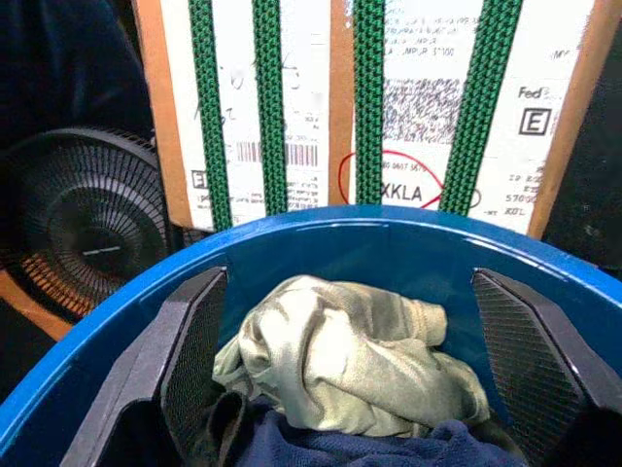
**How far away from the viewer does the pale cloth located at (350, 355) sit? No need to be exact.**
about 0.18 m

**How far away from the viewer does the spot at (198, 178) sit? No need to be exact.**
about 0.26 m

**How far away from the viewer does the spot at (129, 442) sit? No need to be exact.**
about 0.06 m

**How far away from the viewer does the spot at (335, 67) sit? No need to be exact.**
about 0.21 m

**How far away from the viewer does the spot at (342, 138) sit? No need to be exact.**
about 0.22 m

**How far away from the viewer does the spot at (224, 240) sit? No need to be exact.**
about 0.22 m

